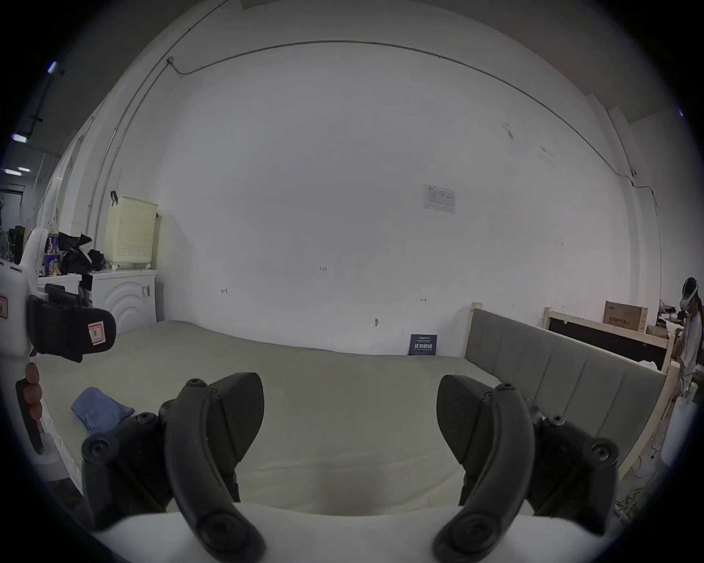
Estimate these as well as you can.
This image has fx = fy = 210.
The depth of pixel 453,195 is 46 inches.
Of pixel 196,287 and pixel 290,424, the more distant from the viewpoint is pixel 196,287.
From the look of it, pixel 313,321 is 47 inches from the camera.
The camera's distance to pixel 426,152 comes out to 45 inches.
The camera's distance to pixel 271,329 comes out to 47 inches.
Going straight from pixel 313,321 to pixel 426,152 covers 51 inches.
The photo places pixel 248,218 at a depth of 45 inches.
